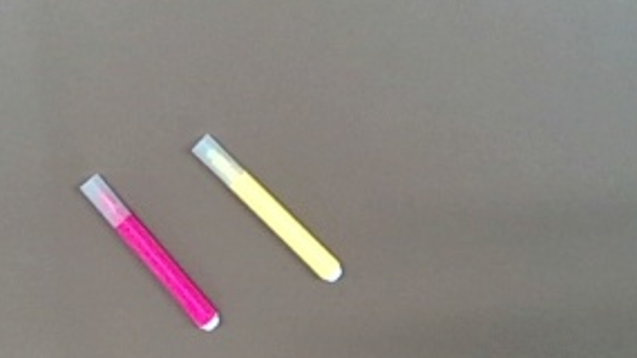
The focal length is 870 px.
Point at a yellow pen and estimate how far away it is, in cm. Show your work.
Pixel: (244, 186)
Opposite edges: (199, 140), (338, 279)
Size in pixels = sqrt((338 - 199)^2 + (279 - 140)^2) = 197 px
Real size ≈ 13.5 cm
Depth = focal length * real size / size in pixels = 870 * 13.5 / 197 = 59.6 cm
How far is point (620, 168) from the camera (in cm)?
58.5
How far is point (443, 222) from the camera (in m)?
0.592
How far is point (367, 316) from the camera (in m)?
0.607
